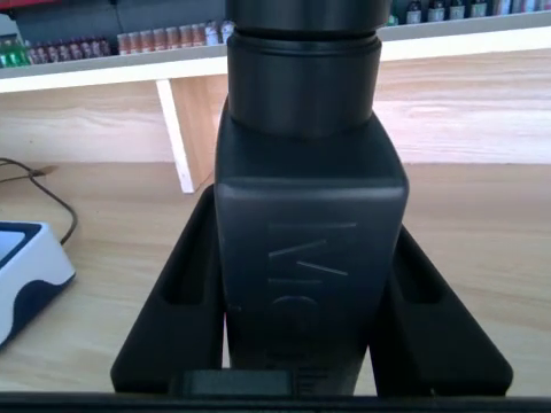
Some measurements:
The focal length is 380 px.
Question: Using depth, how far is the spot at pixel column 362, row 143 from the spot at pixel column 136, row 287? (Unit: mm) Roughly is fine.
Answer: 322 mm

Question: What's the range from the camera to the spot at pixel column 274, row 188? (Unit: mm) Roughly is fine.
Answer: 66 mm

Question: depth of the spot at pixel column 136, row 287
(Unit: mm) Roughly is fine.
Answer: 346 mm

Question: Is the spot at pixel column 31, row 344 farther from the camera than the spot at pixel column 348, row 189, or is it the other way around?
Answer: The spot at pixel column 31, row 344

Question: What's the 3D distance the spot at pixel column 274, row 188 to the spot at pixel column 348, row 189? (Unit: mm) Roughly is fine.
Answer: 13 mm

